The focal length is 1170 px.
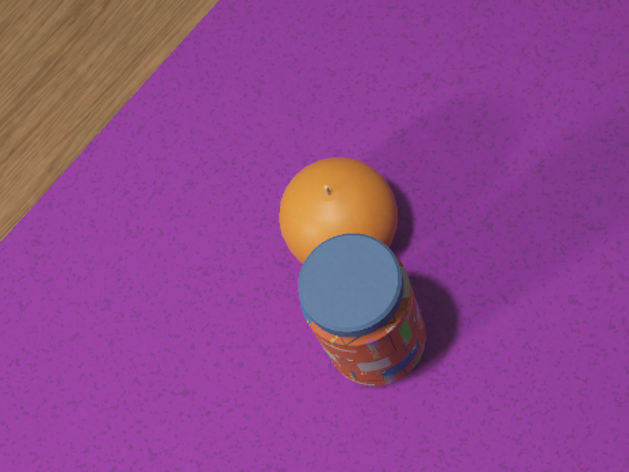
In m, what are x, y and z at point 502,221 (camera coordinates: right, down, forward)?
(0.128, -0.010, 0.794)

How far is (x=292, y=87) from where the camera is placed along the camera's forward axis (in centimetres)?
86.7

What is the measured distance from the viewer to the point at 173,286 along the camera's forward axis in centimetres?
82.3

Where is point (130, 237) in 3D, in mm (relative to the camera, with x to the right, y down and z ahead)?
(-131, 1, 845)

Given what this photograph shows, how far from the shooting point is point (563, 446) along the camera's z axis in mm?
728

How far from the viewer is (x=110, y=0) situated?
72.47 inches

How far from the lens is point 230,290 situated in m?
0.814

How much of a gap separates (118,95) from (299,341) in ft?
3.475

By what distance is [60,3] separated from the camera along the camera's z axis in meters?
1.857

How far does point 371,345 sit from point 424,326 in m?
0.087

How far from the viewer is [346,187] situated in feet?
2.451

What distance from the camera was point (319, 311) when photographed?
0.670m

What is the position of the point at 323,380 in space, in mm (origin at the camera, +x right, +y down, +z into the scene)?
(6, 96, 775)

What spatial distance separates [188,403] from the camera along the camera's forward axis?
788 mm
